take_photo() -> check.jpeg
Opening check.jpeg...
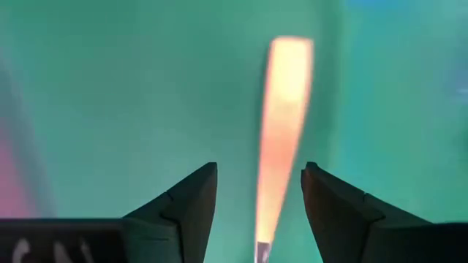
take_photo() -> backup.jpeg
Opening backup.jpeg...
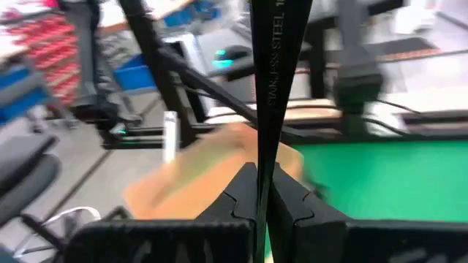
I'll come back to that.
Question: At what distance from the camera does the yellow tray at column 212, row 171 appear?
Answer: About 50.0 cm.

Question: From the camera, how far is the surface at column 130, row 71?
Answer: About 198.3 cm.

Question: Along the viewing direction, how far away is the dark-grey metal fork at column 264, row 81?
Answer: About 6.3 cm.

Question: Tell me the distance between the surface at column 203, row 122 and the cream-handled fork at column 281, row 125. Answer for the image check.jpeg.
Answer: About 4.1 cm.

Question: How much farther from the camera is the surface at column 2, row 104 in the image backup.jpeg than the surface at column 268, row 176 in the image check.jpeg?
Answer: 205.2 cm.

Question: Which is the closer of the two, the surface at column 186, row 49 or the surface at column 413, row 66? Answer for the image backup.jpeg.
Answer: The surface at column 186, row 49.

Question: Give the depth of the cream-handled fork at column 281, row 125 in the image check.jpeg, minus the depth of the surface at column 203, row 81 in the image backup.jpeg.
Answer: -33.8 cm.

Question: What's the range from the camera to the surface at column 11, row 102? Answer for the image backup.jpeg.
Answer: About 227.0 cm.

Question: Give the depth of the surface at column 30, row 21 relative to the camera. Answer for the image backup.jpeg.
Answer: About 253.5 cm.

